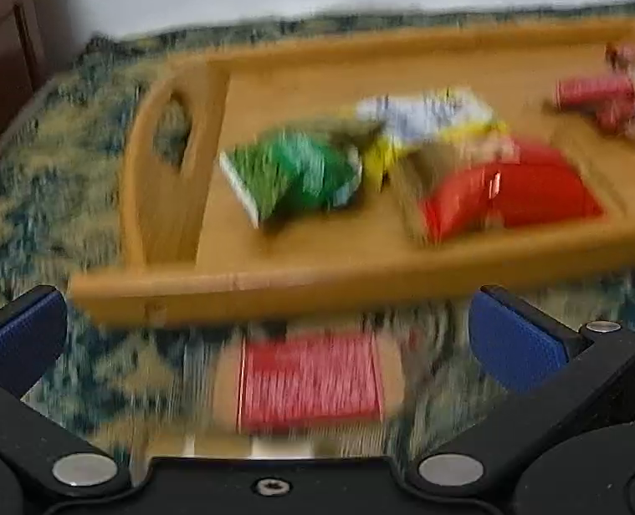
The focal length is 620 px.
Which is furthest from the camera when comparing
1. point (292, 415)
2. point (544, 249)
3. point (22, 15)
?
point (22, 15)

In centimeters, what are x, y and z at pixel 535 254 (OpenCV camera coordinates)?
(7.9, 0.1, 21.8)

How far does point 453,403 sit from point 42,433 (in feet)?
0.505

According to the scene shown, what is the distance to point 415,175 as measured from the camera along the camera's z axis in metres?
0.247

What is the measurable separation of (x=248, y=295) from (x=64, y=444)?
6.07 inches

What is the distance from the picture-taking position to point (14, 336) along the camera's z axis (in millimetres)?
105

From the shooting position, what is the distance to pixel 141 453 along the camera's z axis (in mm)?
196

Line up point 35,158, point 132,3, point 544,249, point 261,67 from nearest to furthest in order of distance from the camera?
point 544,249, point 35,158, point 261,67, point 132,3

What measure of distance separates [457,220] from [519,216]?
0.085ft

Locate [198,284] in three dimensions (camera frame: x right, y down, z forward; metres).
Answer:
(-0.041, 0.010, 0.218)

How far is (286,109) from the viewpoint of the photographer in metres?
0.365

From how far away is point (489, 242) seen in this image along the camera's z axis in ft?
0.720

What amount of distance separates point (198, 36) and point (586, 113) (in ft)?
1.232

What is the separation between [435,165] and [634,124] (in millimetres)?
126

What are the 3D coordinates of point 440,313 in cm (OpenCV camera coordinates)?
(4.6, 2.1, 23.0)

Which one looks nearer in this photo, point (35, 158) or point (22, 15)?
point (35, 158)

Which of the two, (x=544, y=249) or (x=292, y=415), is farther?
(x=544, y=249)

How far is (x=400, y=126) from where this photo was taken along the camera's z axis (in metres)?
0.300

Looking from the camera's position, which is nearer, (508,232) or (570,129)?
(508,232)

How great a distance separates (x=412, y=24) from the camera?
20.83 inches

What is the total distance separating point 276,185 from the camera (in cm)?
25.4

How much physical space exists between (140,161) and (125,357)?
0.089 metres

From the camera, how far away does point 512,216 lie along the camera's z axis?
22.7cm
